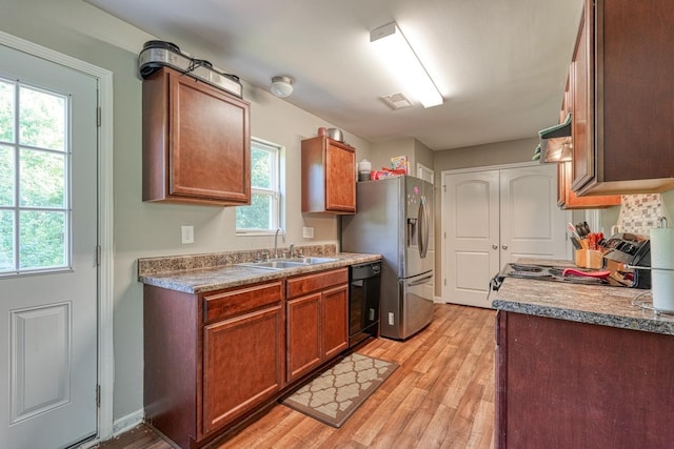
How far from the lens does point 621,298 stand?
1228 millimetres

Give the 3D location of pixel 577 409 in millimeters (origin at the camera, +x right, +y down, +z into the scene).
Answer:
(812, 626, 1035)

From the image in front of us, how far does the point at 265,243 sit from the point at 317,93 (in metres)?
1.45

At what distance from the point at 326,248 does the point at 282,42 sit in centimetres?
204

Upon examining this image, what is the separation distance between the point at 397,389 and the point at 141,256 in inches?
77.2

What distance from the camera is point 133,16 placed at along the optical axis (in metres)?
1.78

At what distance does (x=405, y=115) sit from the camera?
10.9ft

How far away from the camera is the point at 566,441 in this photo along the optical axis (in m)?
1.05

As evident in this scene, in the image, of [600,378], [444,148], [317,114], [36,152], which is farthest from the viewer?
[444,148]

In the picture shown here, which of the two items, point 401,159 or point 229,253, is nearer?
point 229,253

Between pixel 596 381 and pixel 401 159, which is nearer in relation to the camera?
pixel 596 381

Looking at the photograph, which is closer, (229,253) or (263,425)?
(263,425)

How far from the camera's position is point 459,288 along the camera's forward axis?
15.3 ft

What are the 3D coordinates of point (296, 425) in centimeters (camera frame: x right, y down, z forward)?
(-24, 121, 184)

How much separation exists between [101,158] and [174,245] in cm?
66

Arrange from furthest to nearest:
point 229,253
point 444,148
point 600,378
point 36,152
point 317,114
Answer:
point 444,148, point 317,114, point 229,253, point 36,152, point 600,378

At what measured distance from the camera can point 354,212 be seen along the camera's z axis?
347cm

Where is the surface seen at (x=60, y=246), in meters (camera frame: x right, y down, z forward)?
(-1.44, 0.12, 1.60)

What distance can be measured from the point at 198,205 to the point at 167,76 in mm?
844

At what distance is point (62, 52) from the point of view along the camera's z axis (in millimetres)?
1600

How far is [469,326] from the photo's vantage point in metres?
3.64

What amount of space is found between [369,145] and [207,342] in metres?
3.50

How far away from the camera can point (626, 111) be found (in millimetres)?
994
